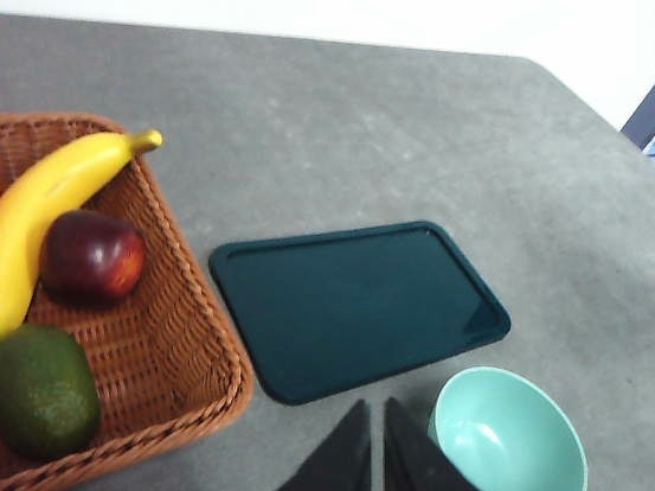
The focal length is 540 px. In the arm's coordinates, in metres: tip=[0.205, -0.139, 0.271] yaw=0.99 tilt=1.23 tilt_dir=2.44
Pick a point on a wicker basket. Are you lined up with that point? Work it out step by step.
Wicker basket: pixel (186, 344)
Spot straight below the gripper: below the image
Gap right in the image ~ -0.073 m
Gap up in the image ~ 0.172 m
Image right, in the arm's axes = (cos(yaw), sin(yaw)) = (cos(0.99), sin(0.99)) = (0.549, 0.836)
Image up, in the arm's axes = (-sin(yaw), cos(yaw)) = (-0.836, 0.549)
Move = gap right * image right + gap up * image up = -0.073 * (0.549, 0.836) + 0.172 * (-0.836, 0.549) = (-0.184, 0.033) m
New position = tip + move = (0.205, -0.139) + (-0.184, 0.033) = (0.021, -0.106) m
Length of the move = sqrt((-0.184)**2 + 0.033**2) = 0.187 m
Lined up (within 0.02 m)? 0.187 >= 0.02, so no
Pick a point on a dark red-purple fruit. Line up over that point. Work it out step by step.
Dark red-purple fruit: pixel (94, 255)
Spot straight below the gripper: below the image
Gap right in the image ~ -0.141 m
Gap up in the image ~ 0.202 m
Image right, in the arm's axes = (cos(yaw), sin(yaw)) = (cos(0.99), sin(0.99)) = (0.549, 0.836)
Image up, in the arm's axes = (-sin(yaw), cos(yaw)) = (-0.836, 0.549)
Move = gap right * image right + gap up * image up = -0.141 * (0.549, 0.836) + 0.202 * (-0.836, 0.549) = (-0.246, -0.007) m
New position = tip + move = (0.205, -0.139) + (-0.246, -0.007) = (-0.041, -0.146) m
Length of the move = sqrt((-0.246)**2 + (-0.007)**2) = 0.246 m
Lined up to begin with (within 0.02 m)? 0.246 >= 0.02, so no
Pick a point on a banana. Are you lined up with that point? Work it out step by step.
Banana: pixel (51, 208)
Spot straight below the gripper: below the image
Gap right in the image ~ -0.185 m
Gap up in the image ~ 0.245 m
Image right, in the arm's axes = (cos(yaw), sin(yaw)) = (cos(0.99), sin(0.99)) = (0.549, 0.836)
Image up, in the arm's axes = (-sin(yaw), cos(yaw)) = (-0.836, 0.549)
Move = gap right * image right + gap up * image up = -0.185 * (0.549, 0.836) + 0.245 * (-0.836, 0.549) = (-0.306, -0.020) m
New position = tip + move = (0.205, -0.139) + (-0.306, -0.020) = (-0.101, -0.159) m
Length of the move = sqrt((-0.306)**2 + (-0.020)**2) = 0.307 m
Lined up (within 0.02 m)? 0.307 >= 0.02, so no
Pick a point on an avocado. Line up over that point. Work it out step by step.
Avocado: pixel (42, 391)
Spot straight below the gripper: below the image
Gap right in the image ~ -0.131 m
Gap up in the image ~ 0.105 m
Image right, in the arm's axes = (cos(yaw), sin(yaw)) = (cos(0.99), sin(0.99)) = (0.549, 0.836)
Image up, in the arm's axes = (-sin(yaw), cos(yaw)) = (-0.836, 0.549)
Move = gap right * image right + gap up * image up = -0.131 * (0.549, 0.836) + 0.105 * (-0.836, 0.549) = (-0.160, -0.052) m
New position = tip + move = (0.205, -0.139) + (-0.160, -0.052) = (0.045, -0.191) m
Length of the move = sqrt((-0.160)**2 + (-0.052)**2) = 0.168 m
Lined up to begin with (within 0.02 m)? 0.168 >= 0.02, so no
